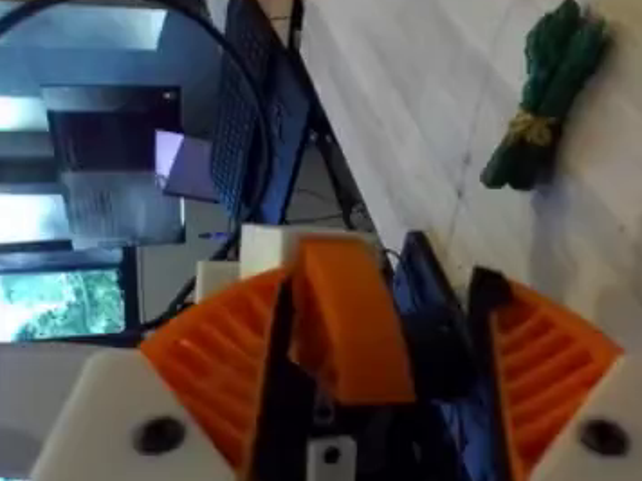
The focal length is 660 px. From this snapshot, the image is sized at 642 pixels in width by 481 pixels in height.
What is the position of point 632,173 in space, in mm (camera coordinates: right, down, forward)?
(137, -30, 283)

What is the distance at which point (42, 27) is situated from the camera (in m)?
2.979

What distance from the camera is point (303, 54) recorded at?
2.819ft

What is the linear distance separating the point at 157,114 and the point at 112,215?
0.402m

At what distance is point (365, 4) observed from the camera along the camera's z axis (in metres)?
0.615

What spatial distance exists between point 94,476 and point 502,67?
335 mm

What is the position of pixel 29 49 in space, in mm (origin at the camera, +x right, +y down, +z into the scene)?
(-1278, -843, 3023)

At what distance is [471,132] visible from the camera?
427 mm

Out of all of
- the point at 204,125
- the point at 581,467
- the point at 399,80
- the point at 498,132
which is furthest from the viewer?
the point at 204,125

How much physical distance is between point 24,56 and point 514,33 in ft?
10.152

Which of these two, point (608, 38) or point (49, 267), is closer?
point (608, 38)

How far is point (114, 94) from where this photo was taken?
1871 millimetres

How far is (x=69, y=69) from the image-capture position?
310.0cm

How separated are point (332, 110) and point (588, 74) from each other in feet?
1.484

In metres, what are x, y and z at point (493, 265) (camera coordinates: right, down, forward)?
(0.108, 0.016, 0.405)

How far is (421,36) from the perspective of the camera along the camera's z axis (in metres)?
0.498

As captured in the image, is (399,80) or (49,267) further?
(49,267)

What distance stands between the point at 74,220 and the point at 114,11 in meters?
1.306

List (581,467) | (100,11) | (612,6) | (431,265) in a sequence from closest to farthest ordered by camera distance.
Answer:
(581,467) < (612,6) < (431,265) < (100,11)

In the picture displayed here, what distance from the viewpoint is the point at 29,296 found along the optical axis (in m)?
3.393

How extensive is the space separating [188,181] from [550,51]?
1683 mm

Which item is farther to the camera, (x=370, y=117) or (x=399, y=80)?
(x=370, y=117)

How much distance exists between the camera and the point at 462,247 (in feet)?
1.461
